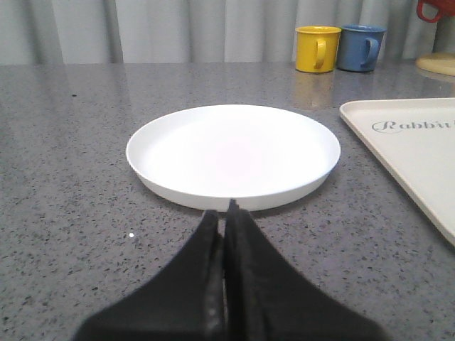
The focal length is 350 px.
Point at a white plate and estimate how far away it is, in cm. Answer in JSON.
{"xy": [233, 153], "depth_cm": 32.8}
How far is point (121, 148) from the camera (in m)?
0.345
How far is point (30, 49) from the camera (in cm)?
68.3
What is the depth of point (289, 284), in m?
0.073
